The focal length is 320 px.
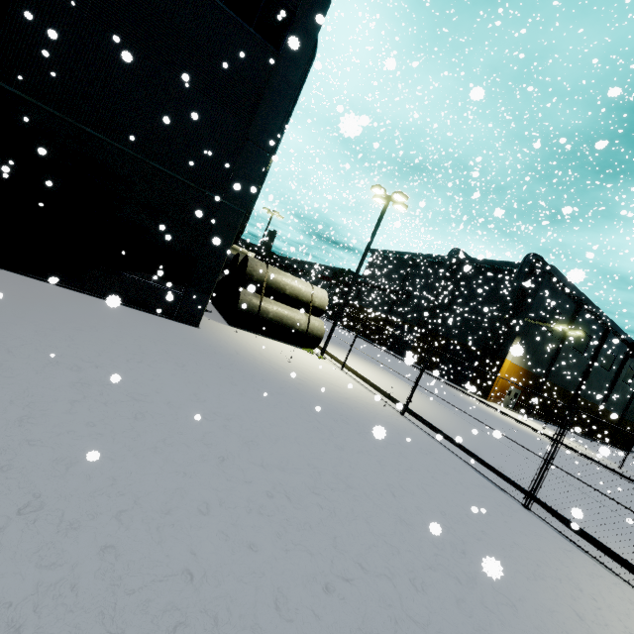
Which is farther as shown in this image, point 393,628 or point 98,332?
point 98,332

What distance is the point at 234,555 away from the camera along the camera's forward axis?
3529mm

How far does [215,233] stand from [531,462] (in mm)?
16596

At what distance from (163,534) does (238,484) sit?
1361mm

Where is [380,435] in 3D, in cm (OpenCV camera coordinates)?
(77, 142, 381)

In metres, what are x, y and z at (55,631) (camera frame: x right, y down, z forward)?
(-1.91, 2.30, 2.32)

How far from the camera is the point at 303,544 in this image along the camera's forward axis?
161 inches

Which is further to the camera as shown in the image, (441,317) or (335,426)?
(441,317)

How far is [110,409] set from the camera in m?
5.19

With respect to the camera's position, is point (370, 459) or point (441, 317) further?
point (441, 317)

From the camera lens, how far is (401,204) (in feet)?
59.4

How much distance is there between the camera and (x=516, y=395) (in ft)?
124

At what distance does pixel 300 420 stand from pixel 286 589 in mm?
4687

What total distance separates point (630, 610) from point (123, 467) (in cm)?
917

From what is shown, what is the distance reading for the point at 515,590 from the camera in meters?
5.00

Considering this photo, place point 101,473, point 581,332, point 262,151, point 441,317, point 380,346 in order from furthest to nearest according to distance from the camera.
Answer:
point 380,346 → point 441,317 → point 581,332 → point 262,151 → point 101,473

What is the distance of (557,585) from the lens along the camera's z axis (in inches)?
222

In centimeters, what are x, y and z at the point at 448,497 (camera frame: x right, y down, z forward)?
(302, 415, 729)

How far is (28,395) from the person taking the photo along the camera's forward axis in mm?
4688

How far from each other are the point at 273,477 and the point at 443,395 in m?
23.3

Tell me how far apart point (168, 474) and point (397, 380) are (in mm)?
18373

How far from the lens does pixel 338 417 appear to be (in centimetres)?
948

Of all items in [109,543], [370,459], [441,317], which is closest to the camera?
[109,543]
